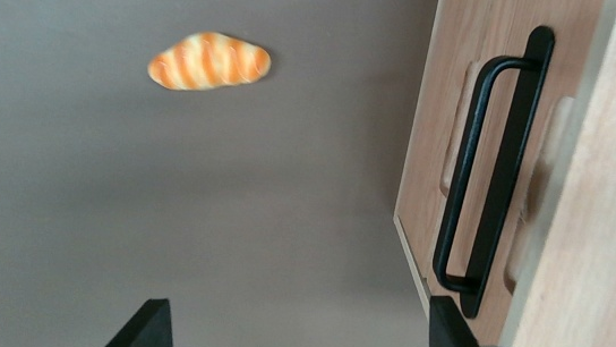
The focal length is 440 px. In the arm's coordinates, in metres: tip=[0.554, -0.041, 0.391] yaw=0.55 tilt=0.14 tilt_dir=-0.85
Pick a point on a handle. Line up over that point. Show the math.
Handle: at (532, 65)
Spot straight below the gripper: (310, 89)
Gap right in the image ≈ 0.139 m
Gap up in the image ≈ 0.062 m
Image right, in the arm's axes = (cos(yaw), sin(yaw)) = (cos(0.55), sin(0.55)) = (0.853, 0.523)
Image up, in the arm's axes = (-sin(yaw), cos(yaw)) = (-0.523, 0.853)
Move = gap right × image right + gap up × image up = 0.139 × (0.853, 0.523) + 0.062 × (-0.523, 0.853) = (0.086, 0.126) m
New position = tip + move = (0.554, -0.041) + (0.086, 0.126) = (0.640, 0.085) m
Distance to move = √(0.086² + 0.126²) = 0.153 m
Lined up already (within 0.02 m)? 0.153 ≥ 0.02, so no
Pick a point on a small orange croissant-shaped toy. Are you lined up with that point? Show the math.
Small orange croissant-shaped toy: at (205, 61)
Spot straight below the gripper: (310, 89)
Gap right in the image ≈ -0.115 m
Gap up in the image ≈ 0.040 m
Image right, in the arm's axes = (cos(yaw), sin(yaw)) = (cos(0.55), sin(0.55)) = (0.853, 0.523)
Image up, in the arm's axes = (-sin(yaw), cos(yaw)) = (-0.523, 0.853)
Move = gap right × image right + gap up × image up = -0.115 × (0.853, 0.523) + 0.040 × (-0.523, 0.853) = (-0.119, -0.026) m
New position = tip + move = (0.554, -0.041) + (-0.119, -0.026) = (0.435, -0.067) m
Distance to move = √((-0.119)² + (-0.026)²) = 0.122 m
Lined up (within 0.02 m)? 0.122 ≥ 0.02, so no
